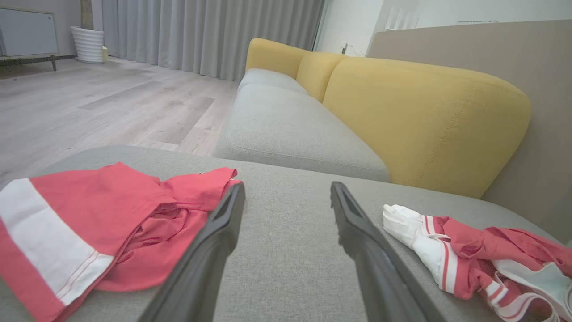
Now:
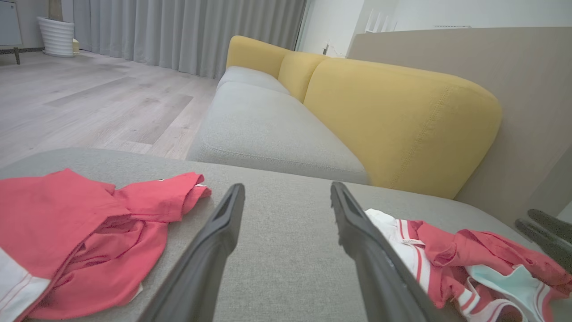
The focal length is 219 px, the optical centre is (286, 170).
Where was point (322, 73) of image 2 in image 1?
[342, 73]
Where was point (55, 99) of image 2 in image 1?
[88, 103]
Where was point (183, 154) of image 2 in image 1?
[207, 153]
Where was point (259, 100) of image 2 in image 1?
[280, 100]
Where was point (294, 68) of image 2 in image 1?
[312, 68]
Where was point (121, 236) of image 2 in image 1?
[170, 221]
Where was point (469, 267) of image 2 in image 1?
[496, 261]
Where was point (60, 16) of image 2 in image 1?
[91, 25]
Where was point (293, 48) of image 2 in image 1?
[311, 48]
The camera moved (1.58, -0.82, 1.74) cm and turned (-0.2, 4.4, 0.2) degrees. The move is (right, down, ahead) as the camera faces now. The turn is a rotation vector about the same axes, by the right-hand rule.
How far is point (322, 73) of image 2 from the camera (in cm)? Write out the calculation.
Same point in image 1: (342, 73)
Lens distortion: small
With the camera's turn undone = (342, 73) rotated by (0.2, -4.4, -0.2) degrees = (324, 74)
Disparity in x = 324 - 322 = 2 px, too small to triangulate
Estimated depth ≈ 135.9 cm
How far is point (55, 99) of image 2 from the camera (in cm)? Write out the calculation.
Same point in image 1: (88, 103)
Lens distortion: too large to triangulate
Estimated depth ≈ 131.7 cm
